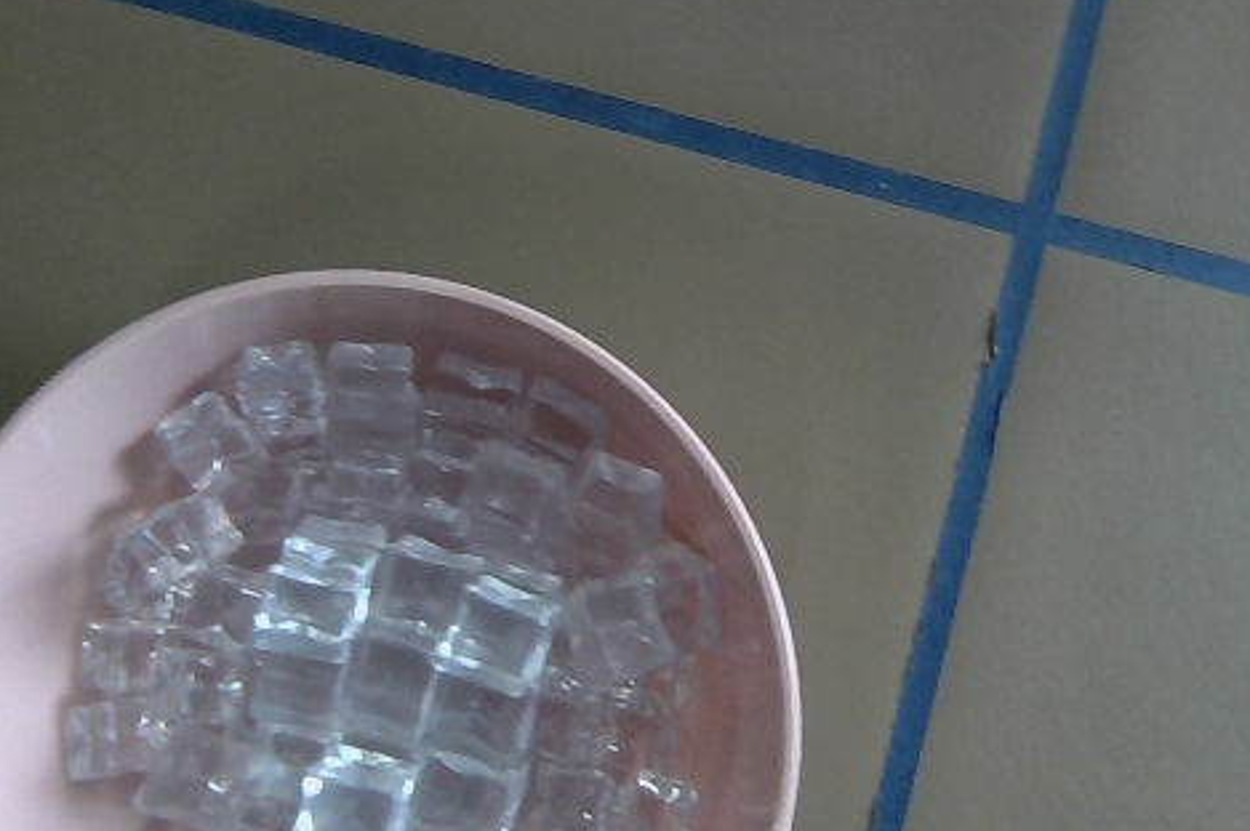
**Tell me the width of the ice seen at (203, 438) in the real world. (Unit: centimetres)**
2.2 cm.

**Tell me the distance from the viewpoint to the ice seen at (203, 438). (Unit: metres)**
0.323 m.

